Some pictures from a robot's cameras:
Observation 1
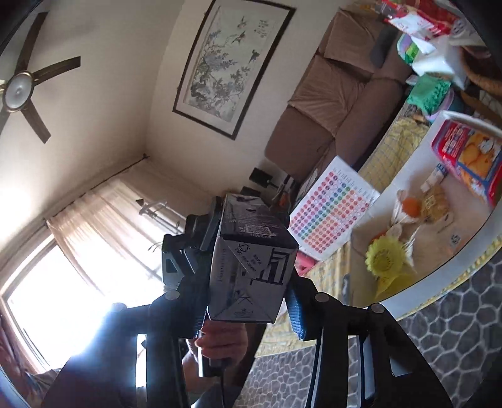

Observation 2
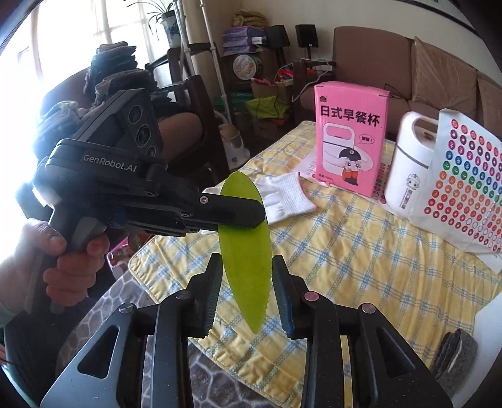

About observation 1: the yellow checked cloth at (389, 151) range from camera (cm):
45
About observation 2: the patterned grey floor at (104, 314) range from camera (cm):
18
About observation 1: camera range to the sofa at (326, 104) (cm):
128
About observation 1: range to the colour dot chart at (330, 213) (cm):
46
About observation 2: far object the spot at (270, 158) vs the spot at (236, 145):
spot at (236, 145)
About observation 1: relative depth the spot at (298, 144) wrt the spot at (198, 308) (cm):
161
